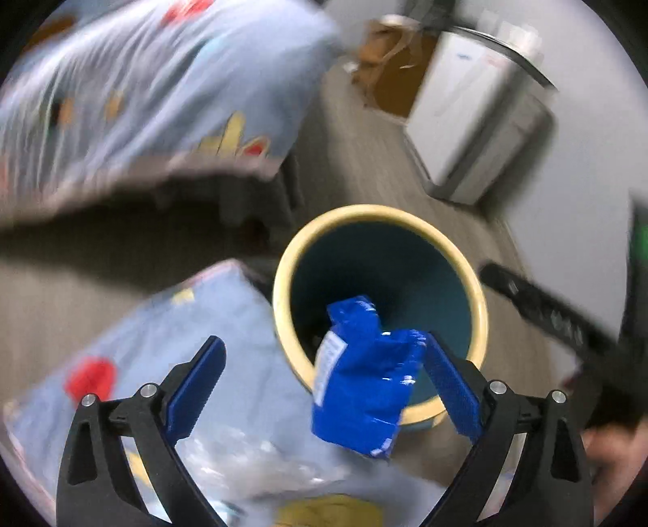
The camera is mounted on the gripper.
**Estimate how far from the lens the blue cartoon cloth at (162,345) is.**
approximately 8.0 inches

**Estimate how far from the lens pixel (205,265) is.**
approximately 20.0 inches

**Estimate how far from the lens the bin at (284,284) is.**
approximately 9.3 inches

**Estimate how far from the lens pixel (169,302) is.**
approximately 8.9 inches

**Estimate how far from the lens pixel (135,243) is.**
approximately 19.4 inches

